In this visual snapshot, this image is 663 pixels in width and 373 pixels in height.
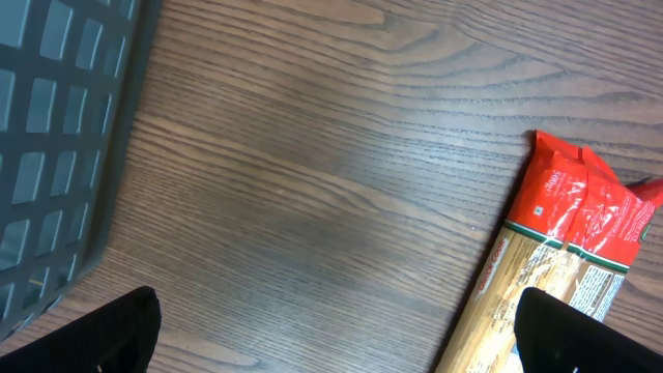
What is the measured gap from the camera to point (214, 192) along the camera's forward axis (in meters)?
0.263

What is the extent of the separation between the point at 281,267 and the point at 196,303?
0.256 feet

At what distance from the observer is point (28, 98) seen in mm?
154

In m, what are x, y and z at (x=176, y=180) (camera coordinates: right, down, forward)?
(-0.124, -0.005, 0.265)

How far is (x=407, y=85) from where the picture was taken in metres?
0.245

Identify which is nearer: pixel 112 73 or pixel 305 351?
pixel 112 73

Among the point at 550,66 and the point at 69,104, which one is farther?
the point at 550,66

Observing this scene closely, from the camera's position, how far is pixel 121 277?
276 millimetres

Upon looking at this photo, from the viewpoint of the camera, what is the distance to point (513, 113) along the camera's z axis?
0.242m

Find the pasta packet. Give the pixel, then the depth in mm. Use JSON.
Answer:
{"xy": [565, 258], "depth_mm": 219}

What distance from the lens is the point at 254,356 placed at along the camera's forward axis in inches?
10.83

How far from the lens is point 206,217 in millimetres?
266

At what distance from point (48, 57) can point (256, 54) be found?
0.127 meters

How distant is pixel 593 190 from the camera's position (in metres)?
0.215

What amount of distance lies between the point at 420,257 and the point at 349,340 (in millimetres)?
87

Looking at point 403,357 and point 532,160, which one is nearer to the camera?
point 532,160

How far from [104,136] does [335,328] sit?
0.216 metres

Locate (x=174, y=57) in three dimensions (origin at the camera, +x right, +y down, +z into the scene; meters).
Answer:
(-0.121, -0.099, 0.255)
